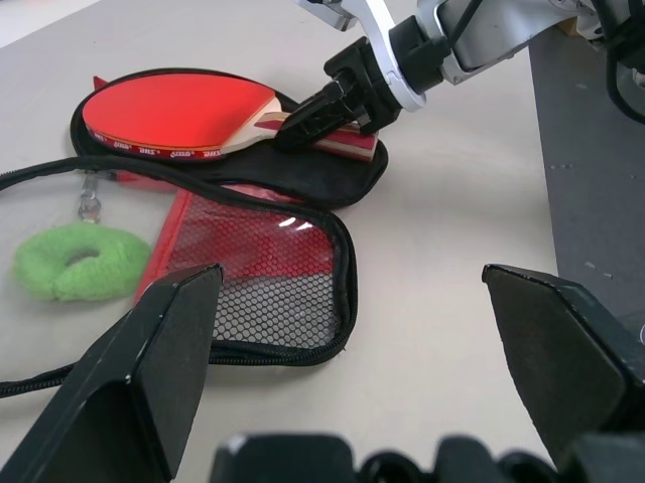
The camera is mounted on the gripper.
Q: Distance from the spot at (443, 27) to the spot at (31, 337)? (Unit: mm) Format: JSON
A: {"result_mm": 287}
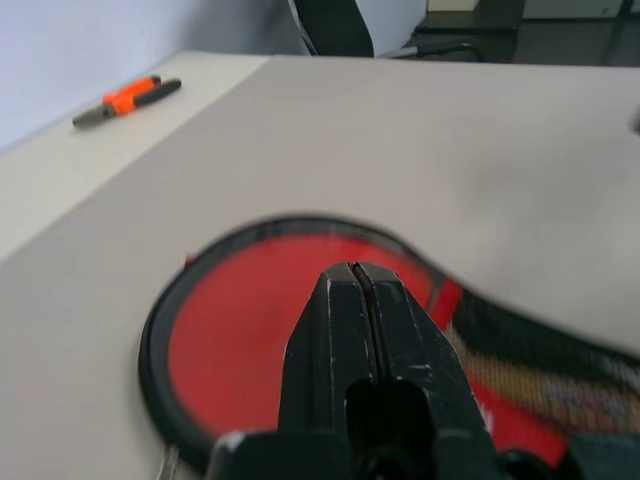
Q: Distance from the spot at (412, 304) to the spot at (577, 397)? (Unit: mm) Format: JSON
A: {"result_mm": 157}
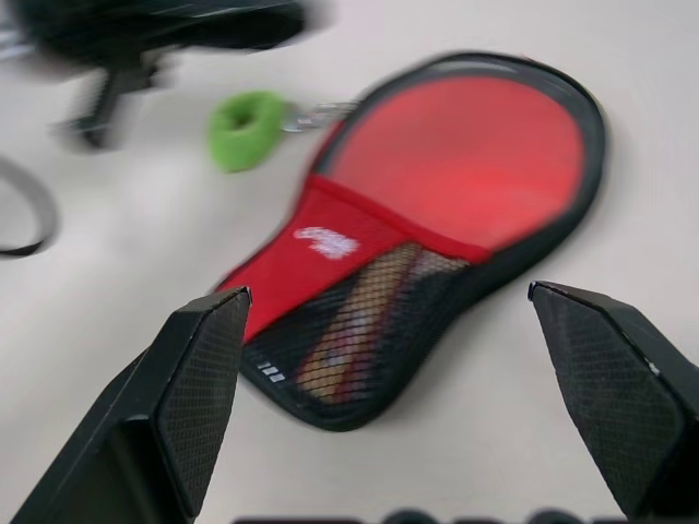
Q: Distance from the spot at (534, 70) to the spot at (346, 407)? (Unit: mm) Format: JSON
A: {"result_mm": 249}
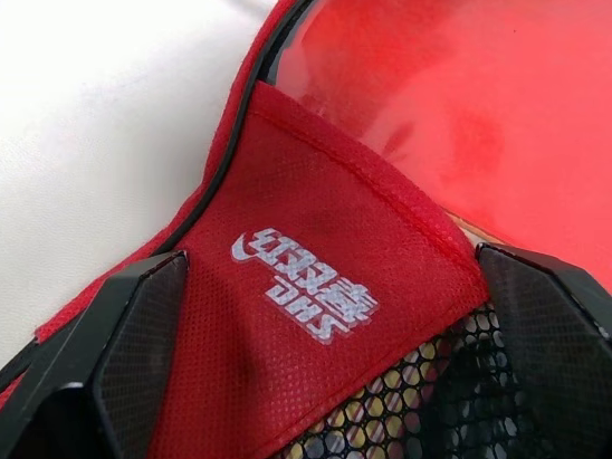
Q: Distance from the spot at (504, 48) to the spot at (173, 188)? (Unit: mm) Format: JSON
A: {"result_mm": 99}
